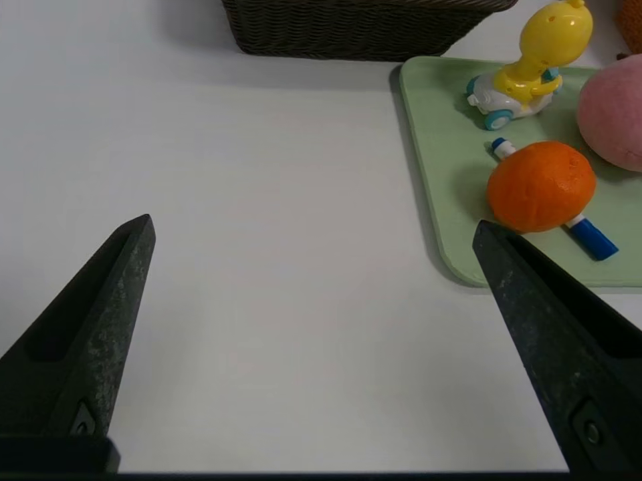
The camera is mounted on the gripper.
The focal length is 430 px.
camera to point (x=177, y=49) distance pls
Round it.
around 44 centimetres
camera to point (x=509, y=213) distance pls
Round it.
around 37 centimetres
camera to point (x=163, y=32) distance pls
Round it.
around 45 centimetres
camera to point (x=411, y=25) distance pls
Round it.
around 42 centimetres
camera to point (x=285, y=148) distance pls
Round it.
around 40 centimetres
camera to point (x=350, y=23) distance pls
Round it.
around 41 centimetres
